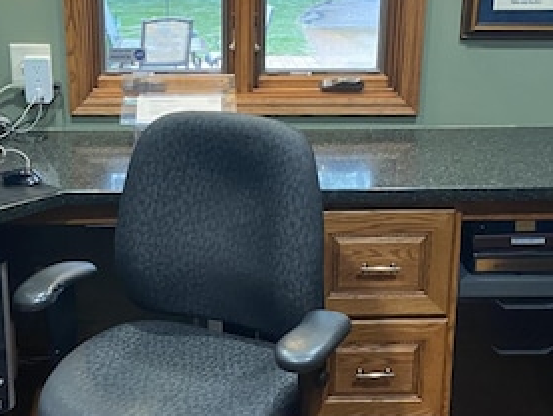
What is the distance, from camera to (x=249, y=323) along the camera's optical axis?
6.94 ft

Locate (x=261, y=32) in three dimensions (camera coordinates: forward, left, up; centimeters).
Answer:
(291, 5, 52)

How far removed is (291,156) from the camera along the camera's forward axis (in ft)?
6.44

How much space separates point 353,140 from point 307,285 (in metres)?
0.97

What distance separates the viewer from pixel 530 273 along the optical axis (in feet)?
8.38

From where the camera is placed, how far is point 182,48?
115 inches

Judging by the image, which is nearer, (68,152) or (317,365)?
(317,365)

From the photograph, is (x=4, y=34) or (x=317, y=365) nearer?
(x=317, y=365)

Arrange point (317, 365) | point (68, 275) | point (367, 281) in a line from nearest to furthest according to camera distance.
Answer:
point (317, 365)
point (68, 275)
point (367, 281)

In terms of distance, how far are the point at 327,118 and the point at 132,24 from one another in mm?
651

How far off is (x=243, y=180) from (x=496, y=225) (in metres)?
0.81

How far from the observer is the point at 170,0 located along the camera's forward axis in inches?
114

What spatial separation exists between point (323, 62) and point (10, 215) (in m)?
1.17

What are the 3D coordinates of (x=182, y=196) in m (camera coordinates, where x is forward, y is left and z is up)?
(2.10, 0.21, 0.03)

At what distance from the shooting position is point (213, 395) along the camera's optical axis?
76.1 inches

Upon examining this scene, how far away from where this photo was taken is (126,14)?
289 cm

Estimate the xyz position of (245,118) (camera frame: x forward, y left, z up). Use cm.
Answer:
(202, 7, 19)

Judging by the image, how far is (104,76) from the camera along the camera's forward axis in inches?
114

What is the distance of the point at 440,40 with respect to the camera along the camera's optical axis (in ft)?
9.50

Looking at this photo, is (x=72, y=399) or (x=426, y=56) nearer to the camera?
(x=72, y=399)

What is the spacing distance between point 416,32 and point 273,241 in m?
1.11

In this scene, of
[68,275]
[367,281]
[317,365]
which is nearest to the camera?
[317,365]

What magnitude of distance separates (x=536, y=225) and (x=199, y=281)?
935 mm
